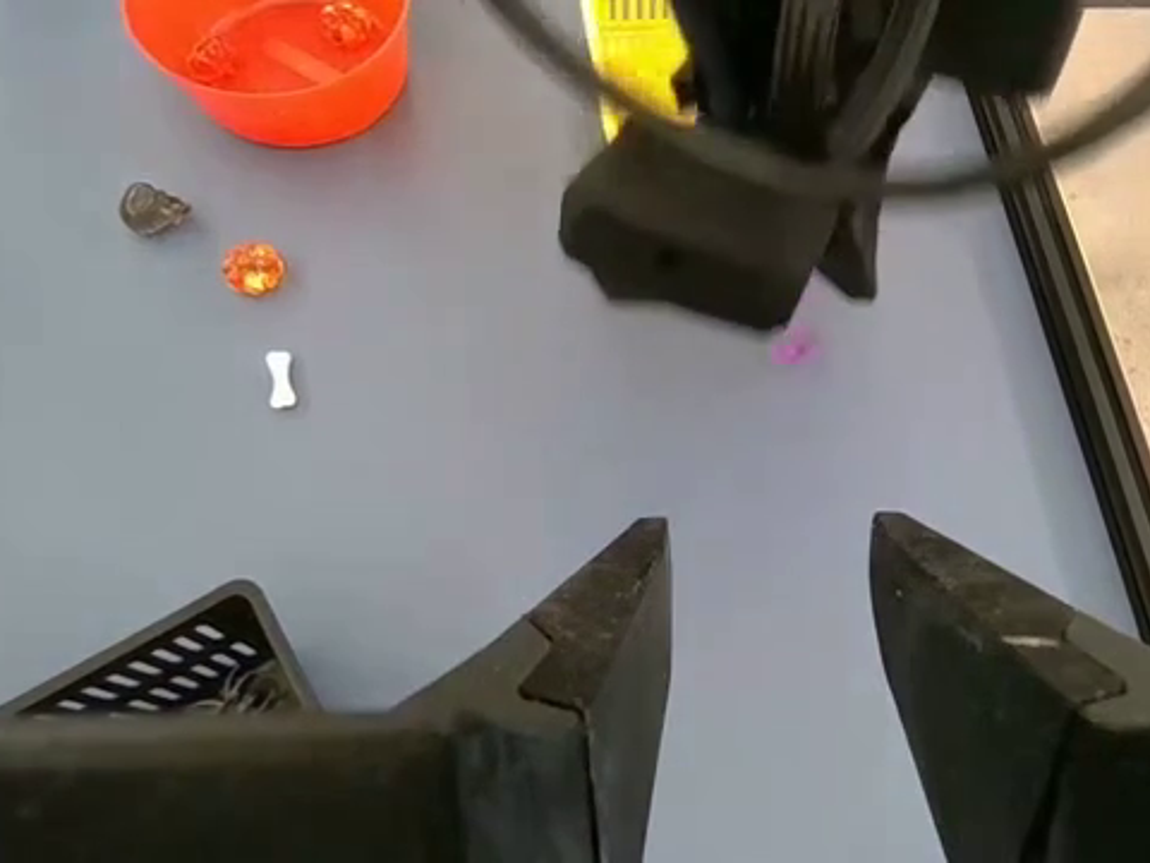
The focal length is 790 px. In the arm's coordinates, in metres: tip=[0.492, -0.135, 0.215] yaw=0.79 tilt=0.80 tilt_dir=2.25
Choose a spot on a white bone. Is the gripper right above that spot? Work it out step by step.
White bone: at (279, 379)
Spot straight below the gripper: (650, 706)
Gap right in the picture ≈ -0.159 m
Gap up in the picture ≈ 0.124 m
Picture right, in the arm's axes = (cos(yaw), sin(yaw)) = (cos(0.79), sin(0.79)) = (0.704, 0.710)
Picture up, in the arm's axes = (-sin(yaw), cos(yaw)) = (-0.710, 0.704)
Move = gap right · picture right + gap up · picture up = -0.159 · (0.704, 0.710) + 0.124 · (-0.710, 0.704) = (-0.200, -0.026) m
Target = tip + move = (0.492, -0.135) + (-0.200, -0.026) = (0.292, -0.161) m
Length of the move = √((-0.200)² + (-0.026)²) = 0.202 m
Lined up (within 0.02 m)? 0.202 ≥ 0.02, so no
